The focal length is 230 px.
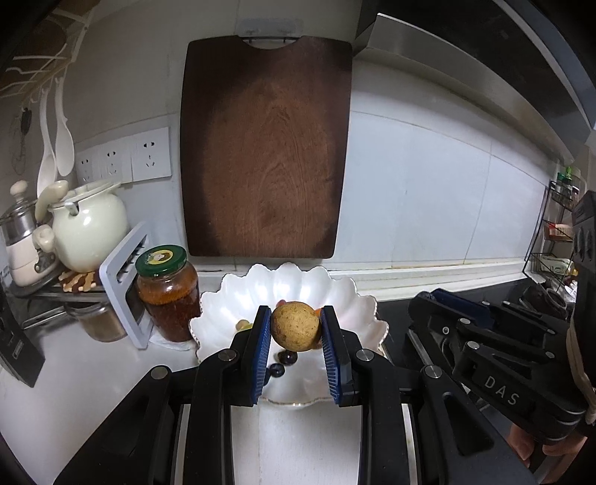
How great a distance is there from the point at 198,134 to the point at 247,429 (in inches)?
16.40

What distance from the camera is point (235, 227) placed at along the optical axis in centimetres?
37.3

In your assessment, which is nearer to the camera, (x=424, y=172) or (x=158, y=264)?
(x=158, y=264)

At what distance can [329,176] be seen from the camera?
0.346 m

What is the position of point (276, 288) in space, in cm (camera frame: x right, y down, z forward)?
(-3.6, 6.6, 42.8)

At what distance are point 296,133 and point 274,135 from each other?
0.108ft

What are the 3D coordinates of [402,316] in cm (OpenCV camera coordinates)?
(20.9, 12.4, 40.3)

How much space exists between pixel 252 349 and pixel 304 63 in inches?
14.42

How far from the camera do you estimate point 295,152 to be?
32.5 cm

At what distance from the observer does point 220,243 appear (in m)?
0.384

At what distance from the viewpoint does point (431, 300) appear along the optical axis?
0.420 feet

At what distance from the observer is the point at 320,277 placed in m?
0.427

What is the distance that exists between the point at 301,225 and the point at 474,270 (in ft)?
1.731

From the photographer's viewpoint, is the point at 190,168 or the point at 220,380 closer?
the point at 220,380

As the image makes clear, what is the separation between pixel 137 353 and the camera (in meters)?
0.291

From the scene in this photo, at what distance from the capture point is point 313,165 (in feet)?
1.104

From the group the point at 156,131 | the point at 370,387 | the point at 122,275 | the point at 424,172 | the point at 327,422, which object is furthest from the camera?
the point at 424,172
